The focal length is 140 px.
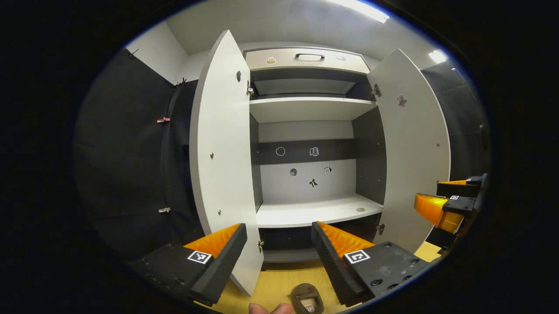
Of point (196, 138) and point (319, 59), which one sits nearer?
point (196, 138)

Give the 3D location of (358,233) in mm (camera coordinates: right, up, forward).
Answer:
(385, -412, 503)

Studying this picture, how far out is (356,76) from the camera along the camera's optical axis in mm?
447

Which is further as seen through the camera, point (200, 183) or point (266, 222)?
point (266, 222)

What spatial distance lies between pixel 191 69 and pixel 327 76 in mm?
1254

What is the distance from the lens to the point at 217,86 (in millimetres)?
199

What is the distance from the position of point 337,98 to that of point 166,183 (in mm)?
1114

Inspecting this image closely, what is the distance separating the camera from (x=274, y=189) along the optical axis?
2.175 feet

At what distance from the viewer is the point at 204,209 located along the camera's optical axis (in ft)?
0.506

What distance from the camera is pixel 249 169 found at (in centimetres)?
39.0

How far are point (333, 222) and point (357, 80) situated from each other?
685mm

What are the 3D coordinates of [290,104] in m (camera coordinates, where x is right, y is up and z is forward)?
(0.039, 0.221, 0.467)

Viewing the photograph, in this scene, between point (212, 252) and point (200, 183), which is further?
point (200, 183)

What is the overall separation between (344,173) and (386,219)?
360mm

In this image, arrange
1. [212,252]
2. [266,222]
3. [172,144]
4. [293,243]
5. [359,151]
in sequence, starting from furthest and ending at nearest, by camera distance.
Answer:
[172,144]
[359,151]
[293,243]
[266,222]
[212,252]

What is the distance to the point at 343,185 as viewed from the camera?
2.170 feet

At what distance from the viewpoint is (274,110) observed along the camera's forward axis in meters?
0.518

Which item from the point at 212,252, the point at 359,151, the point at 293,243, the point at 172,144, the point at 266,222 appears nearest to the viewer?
the point at 212,252

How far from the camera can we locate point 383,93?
13.65 inches

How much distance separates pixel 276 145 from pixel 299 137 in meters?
0.122

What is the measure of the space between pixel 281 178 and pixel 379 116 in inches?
21.25

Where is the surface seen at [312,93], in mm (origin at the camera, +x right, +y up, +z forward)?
(184, 407, 673)

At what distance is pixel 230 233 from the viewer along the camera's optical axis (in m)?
0.119
